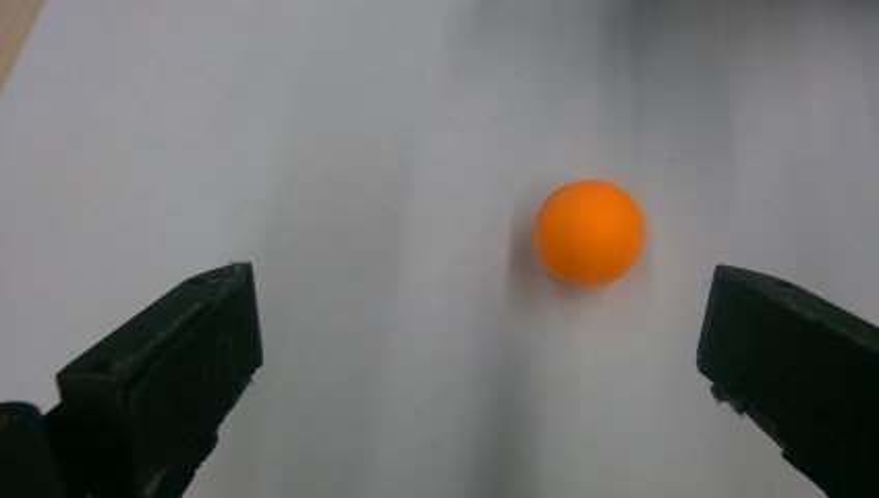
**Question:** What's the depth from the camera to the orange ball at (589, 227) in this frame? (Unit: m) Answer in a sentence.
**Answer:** From where the picture was taken, the orange ball at (589, 227) is about 0.15 metres away.

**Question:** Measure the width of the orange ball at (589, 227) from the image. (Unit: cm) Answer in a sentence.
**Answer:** In reality, the orange ball at (589, 227) is 4 centimetres wide.

